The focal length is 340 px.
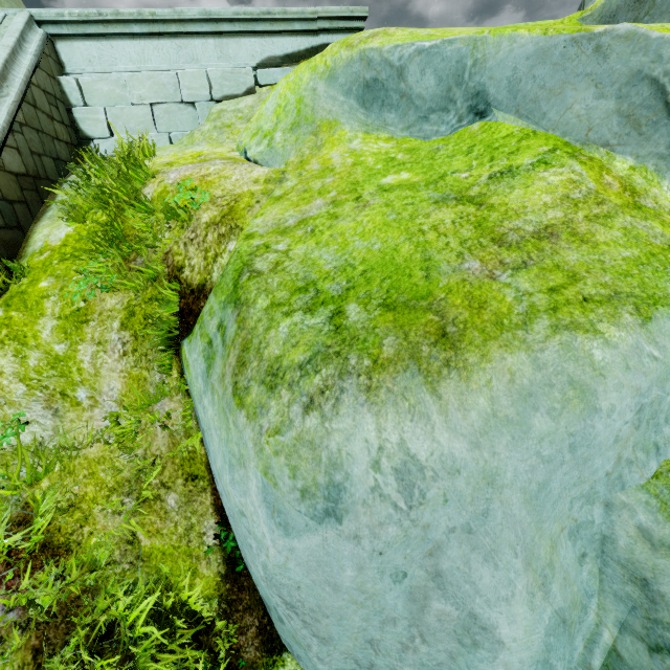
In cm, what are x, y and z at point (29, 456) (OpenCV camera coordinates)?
(-234, 93, 256)

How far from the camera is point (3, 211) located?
11.6 feet

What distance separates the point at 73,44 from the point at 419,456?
25.9 feet

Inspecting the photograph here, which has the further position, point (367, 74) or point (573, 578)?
point (367, 74)

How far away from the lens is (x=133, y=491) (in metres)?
2.71

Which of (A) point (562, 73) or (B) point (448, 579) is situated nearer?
(B) point (448, 579)

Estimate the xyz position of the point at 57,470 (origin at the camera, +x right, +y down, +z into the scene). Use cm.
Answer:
(-214, 105, 258)

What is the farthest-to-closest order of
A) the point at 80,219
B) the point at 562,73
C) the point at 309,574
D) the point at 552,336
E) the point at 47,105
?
the point at 47,105 → the point at 80,219 → the point at 562,73 → the point at 309,574 → the point at 552,336

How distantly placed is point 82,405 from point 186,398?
33.4 inches

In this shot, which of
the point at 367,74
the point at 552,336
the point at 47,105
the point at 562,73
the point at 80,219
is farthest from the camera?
the point at 47,105

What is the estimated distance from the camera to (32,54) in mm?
4691

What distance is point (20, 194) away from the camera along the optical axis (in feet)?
12.7

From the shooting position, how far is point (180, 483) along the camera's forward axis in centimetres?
285

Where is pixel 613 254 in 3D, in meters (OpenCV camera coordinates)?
(1.59, -0.46, 1.91)

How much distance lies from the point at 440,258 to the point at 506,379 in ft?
2.87

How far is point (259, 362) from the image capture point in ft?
6.64

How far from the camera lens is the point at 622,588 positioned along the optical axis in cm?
178

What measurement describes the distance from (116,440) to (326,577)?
2.01 meters

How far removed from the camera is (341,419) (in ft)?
5.55

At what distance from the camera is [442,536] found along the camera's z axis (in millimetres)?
1662

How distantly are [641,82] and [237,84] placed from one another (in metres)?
5.55

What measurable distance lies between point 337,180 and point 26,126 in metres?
4.16

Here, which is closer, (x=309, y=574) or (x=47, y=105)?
(x=309, y=574)
